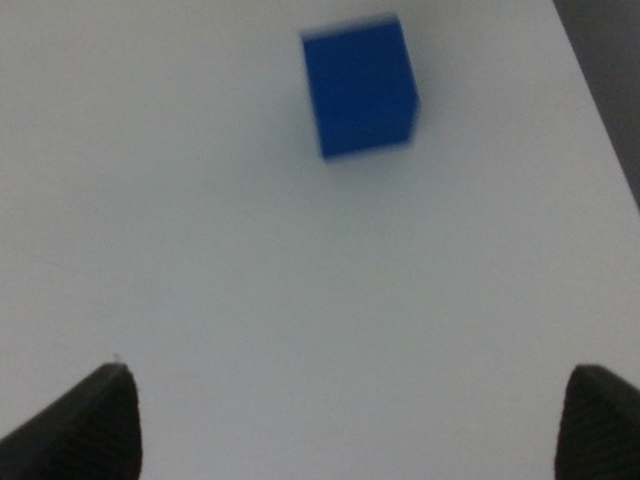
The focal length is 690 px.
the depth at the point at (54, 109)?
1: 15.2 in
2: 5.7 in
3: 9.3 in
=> 1: 15.2 in
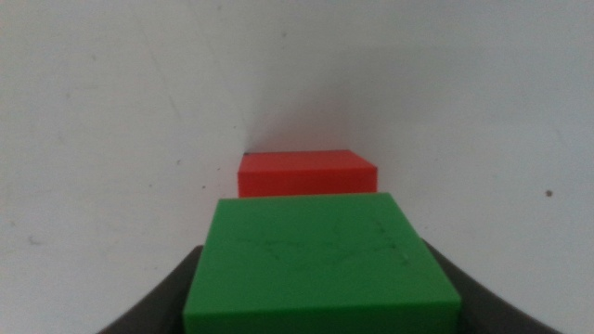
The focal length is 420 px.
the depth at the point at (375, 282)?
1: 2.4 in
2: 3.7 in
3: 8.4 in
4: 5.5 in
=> 2: 3.7 in
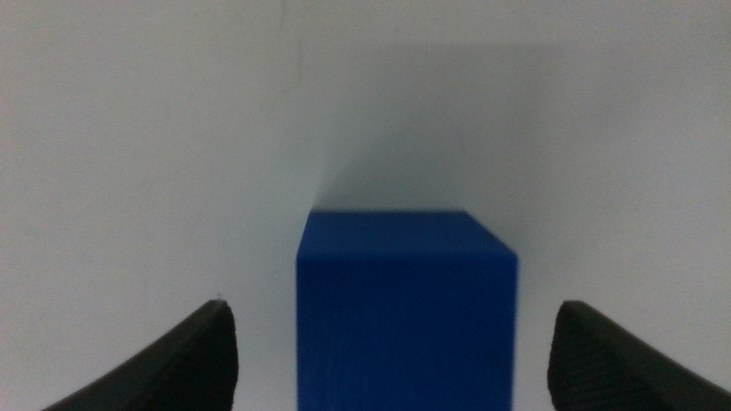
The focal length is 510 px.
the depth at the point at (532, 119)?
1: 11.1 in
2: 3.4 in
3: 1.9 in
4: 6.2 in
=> 4: 6.2 in
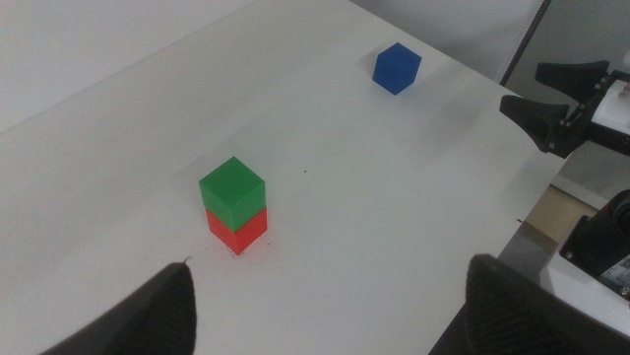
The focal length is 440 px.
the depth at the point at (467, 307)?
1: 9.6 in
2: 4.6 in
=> 2: 4.6 in
